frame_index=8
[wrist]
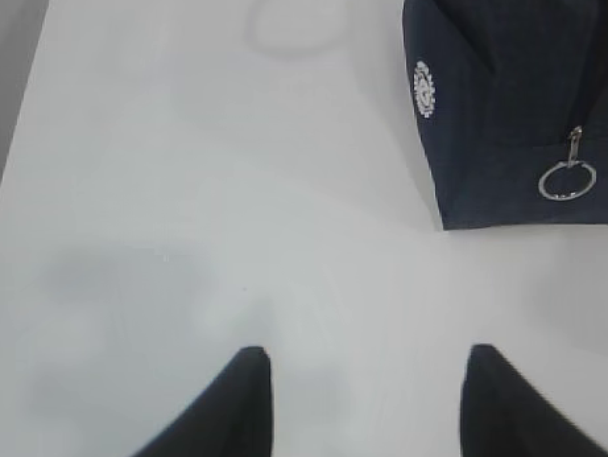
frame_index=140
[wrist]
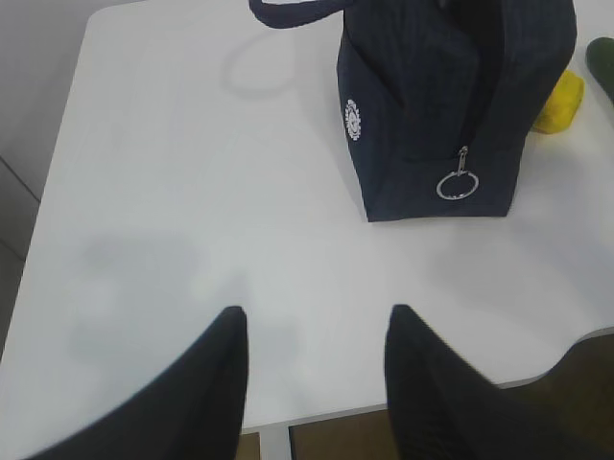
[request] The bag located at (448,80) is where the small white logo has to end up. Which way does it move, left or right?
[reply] Right.
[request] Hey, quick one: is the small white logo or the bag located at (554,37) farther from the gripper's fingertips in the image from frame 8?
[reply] The small white logo.
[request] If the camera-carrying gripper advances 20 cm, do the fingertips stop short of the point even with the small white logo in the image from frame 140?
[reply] Yep.
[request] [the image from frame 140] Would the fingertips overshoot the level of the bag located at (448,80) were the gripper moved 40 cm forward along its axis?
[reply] Yep.
